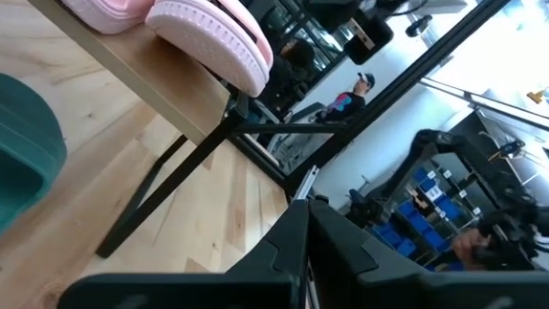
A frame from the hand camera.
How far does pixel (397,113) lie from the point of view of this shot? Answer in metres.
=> 3.99m
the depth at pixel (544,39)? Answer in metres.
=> 2.68m
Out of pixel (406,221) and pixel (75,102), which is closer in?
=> pixel (75,102)
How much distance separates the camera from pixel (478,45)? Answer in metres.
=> 3.21m
